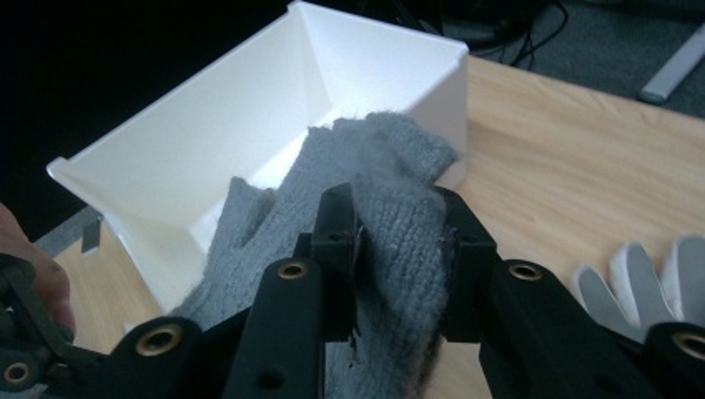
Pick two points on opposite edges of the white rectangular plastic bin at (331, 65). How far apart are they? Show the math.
Actual size ≈ 33.0 cm
Edges: (108, 222), (448, 40)
Size in the image = √((448 − 108)² + (222 − 40)²) = 386 px
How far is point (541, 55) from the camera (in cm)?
141.4
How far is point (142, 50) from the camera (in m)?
0.908
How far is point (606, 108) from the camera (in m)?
0.386
